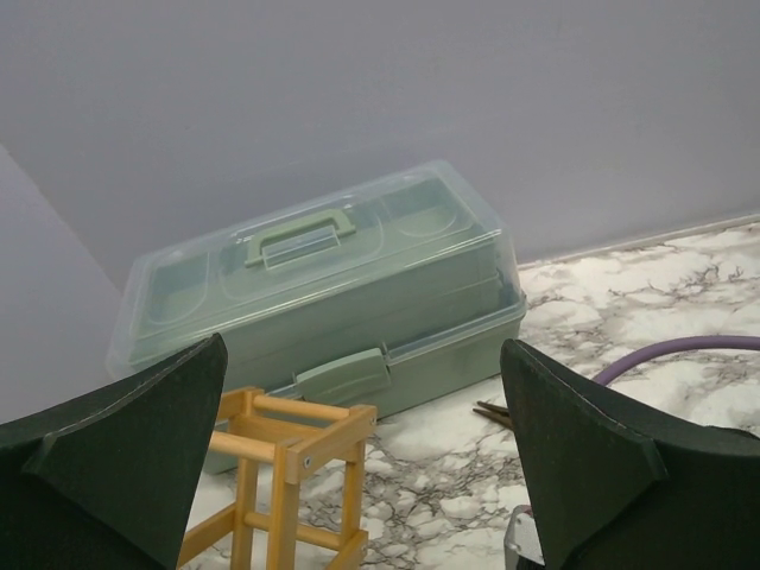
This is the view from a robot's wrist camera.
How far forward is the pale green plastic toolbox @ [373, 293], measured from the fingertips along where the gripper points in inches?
8.0 inches
